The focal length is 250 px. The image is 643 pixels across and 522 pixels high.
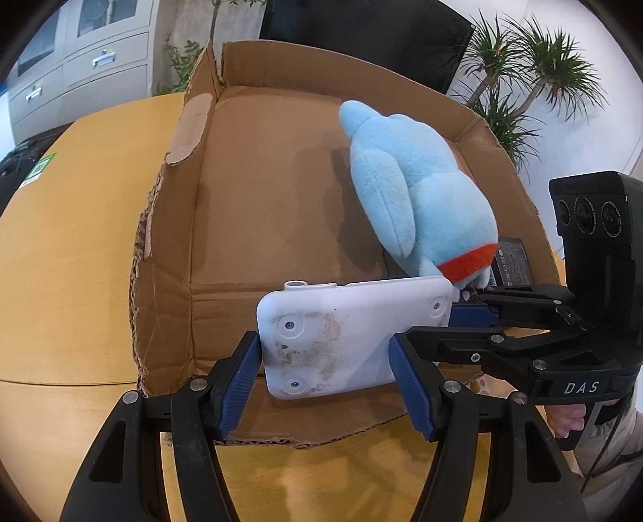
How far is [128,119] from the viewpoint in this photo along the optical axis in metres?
0.387

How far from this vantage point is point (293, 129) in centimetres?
25.9

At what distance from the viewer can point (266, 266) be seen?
0.695 ft

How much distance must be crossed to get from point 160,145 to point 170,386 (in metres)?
0.411

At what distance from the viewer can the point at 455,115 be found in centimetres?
35.4

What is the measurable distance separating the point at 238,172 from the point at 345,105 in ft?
0.440

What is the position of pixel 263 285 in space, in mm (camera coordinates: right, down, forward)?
(-46, 12, 206)

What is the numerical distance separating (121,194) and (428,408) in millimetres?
392

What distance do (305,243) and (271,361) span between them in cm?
12.6

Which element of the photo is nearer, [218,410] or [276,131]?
[218,410]

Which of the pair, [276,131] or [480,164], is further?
[480,164]

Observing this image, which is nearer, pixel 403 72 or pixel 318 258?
pixel 318 258

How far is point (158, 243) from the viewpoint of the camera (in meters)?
0.131

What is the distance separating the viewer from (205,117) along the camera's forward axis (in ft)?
0.496

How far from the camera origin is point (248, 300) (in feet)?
0.651

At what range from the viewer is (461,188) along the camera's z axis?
0.591 feet

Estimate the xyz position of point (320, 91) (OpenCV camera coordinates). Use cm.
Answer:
(0.1, -25.5, 29.2)

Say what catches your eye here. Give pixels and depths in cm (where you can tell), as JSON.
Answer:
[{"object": "shallow cardboard box", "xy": [248, 224], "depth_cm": 21.7}, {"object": "yellow wooden counter", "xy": [68, 256]}, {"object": "white plastic plate", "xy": [349, 333], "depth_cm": 12.9}]
